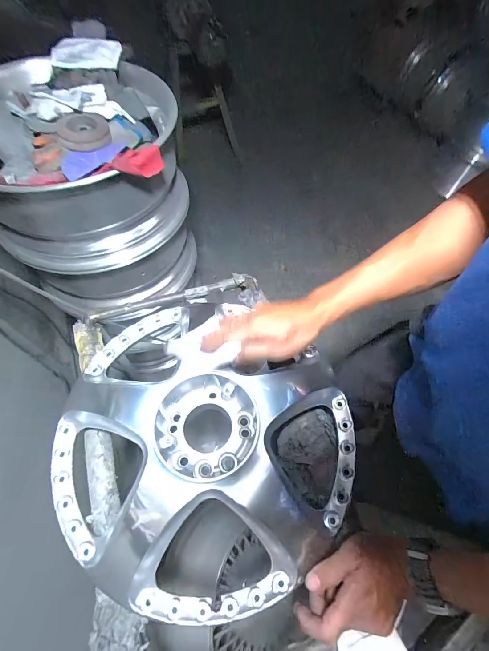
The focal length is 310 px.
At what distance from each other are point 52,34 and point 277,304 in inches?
60.86

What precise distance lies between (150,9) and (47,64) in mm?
531

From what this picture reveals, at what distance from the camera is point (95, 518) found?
0.406 metres

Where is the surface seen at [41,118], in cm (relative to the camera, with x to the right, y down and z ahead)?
(-38.7, -39.6, 59.2)

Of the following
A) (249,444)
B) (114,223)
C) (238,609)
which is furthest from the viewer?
(114,223)

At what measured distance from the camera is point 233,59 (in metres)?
1.185

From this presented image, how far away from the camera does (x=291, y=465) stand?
45.9 centimetres

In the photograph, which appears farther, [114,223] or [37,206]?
[114,223]

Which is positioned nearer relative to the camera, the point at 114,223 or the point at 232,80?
the point at 114,223

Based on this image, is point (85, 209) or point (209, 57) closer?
point (85, 209)

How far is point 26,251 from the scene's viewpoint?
68.4 cm

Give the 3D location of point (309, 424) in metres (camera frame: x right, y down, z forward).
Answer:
(0.101, 0.154, 0.479)

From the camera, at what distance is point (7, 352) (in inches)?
28.61

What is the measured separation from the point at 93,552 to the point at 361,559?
0.317 meters

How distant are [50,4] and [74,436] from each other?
57.99 inches

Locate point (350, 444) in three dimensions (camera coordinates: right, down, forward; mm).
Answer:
(152, 171, 445)

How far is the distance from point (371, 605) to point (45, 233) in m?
0.784

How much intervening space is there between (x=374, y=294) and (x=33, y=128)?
705mm

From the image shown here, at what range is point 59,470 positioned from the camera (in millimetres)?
416

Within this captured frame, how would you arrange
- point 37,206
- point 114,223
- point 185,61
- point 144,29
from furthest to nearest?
point 185,61 → point 144,29 → point 114,223 → point 37,206

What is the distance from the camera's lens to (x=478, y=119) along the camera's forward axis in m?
1.605

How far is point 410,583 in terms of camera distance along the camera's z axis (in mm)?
341

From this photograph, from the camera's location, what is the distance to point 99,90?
2.030 ft
